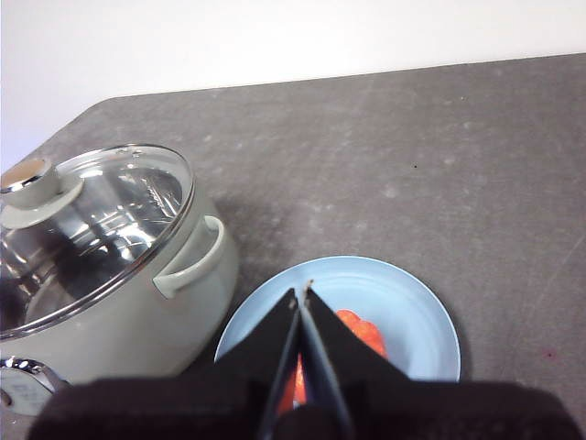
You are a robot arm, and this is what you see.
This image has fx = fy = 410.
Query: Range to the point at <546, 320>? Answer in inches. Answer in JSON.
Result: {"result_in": 13.3}
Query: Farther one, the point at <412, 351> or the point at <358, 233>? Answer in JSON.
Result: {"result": "point at <358, 233>"}
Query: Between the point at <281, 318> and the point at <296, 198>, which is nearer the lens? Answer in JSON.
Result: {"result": "point at <281, 318>"}
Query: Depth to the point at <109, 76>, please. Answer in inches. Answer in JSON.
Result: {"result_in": 37.8}
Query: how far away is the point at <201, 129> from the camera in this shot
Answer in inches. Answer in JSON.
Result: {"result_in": 29.6}
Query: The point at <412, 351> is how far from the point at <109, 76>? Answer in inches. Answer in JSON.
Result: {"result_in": 36.5}
